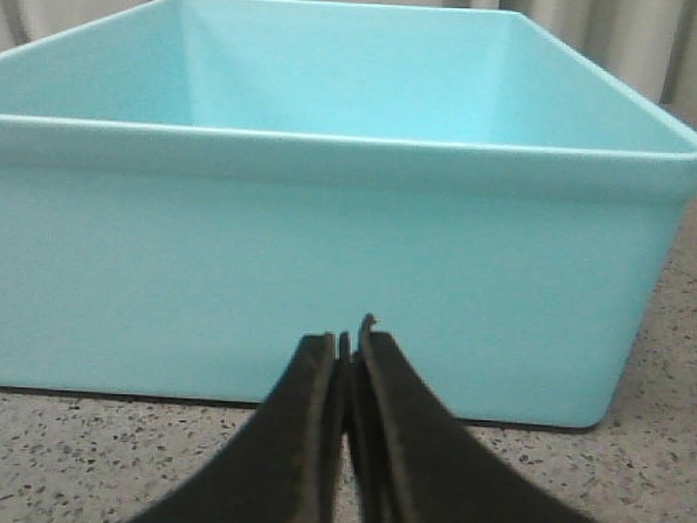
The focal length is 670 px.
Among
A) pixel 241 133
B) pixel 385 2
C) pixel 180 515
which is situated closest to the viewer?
pixel 180 515

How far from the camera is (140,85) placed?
379 mm

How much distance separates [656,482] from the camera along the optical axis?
0.698ft

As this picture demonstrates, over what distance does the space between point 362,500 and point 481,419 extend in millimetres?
136

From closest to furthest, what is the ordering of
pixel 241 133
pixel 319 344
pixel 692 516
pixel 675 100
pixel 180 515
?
pixel 180 515 < pixel 319 344 < pixel 241 133 < pixel 692 516 < pixel 675 100

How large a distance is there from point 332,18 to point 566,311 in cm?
31.2

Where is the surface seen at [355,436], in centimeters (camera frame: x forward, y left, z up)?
(11.3, -0.1, -2.9)

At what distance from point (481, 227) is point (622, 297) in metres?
0.049

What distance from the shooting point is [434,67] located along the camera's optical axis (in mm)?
461

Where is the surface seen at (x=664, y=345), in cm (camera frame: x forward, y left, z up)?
(27.9, -12.9, -3.4)

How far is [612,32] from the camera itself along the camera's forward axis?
0.655 meters

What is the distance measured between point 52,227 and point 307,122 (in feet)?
1.007

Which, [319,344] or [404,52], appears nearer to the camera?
[319,344]

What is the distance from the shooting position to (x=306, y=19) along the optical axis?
449mm

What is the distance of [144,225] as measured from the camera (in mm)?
195

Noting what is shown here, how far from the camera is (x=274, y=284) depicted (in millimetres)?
204

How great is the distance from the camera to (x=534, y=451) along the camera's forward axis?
22.2 centimetres

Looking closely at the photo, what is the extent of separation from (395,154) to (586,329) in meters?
0.084

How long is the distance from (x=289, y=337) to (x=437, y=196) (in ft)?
0.221

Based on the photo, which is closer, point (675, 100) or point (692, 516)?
point (692, 516)

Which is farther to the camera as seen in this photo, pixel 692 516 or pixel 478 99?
pixel 478 99

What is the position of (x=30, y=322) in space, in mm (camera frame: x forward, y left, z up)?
(217, 102, -19)

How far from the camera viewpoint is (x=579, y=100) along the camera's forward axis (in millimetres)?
292
